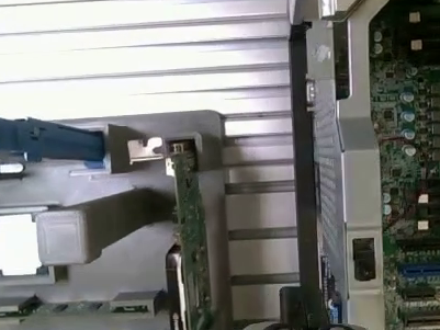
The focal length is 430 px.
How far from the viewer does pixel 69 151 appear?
0.958ft

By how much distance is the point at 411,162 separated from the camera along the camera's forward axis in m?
0.33

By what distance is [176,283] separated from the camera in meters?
0.29

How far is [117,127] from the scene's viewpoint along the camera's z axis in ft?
1.15

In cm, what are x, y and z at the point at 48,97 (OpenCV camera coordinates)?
(-14.6, -5.7, 38.9)

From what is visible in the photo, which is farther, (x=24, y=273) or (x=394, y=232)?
(x=24, y=273)

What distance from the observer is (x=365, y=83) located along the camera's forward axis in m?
0.20

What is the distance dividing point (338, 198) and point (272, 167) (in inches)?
6.21

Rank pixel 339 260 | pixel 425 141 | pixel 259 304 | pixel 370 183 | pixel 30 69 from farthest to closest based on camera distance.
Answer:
pixel 30 69, pixel 259 304, pixel 425 141, pixel 339 260, pixel 370 183

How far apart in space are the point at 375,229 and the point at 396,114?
0.565ft

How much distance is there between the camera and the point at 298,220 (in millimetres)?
347

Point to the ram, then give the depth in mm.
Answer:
[59, 308], 367 mm

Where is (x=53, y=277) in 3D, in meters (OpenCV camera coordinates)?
(-0.138, 0.093, 0.371)

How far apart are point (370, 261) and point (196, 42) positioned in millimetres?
249

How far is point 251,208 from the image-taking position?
365 mm

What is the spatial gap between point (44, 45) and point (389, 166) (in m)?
0.31

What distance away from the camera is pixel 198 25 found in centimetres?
37.0

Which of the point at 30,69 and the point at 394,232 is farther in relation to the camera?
the point at 30,69
